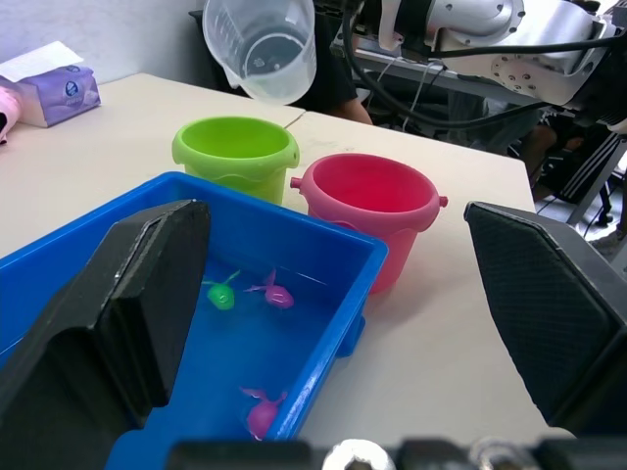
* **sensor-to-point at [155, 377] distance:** 6.6 centimeters
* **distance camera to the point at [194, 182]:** 30.0 centimeters
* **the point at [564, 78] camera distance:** 26.2 centimeters
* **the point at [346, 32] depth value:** 30.1 centimeters
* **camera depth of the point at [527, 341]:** 7.3 centimeters
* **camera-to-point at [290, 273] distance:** 28.9 centimeters
